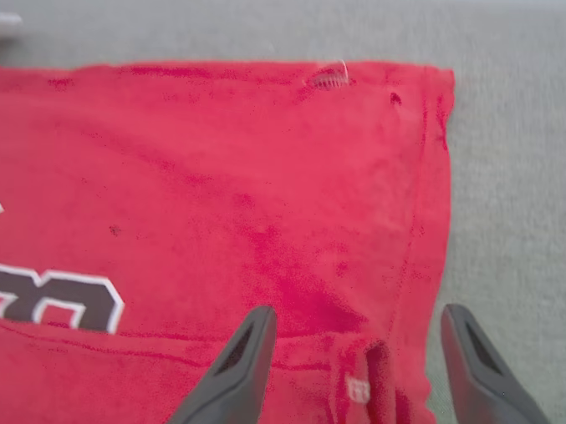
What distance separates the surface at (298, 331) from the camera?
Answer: 6.6 inches
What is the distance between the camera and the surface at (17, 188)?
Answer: 9.2 inches
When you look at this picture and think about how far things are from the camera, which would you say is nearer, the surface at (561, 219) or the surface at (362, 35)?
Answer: the surface at (561, 219)
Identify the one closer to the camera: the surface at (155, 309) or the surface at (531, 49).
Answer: the surface at (155, 309)
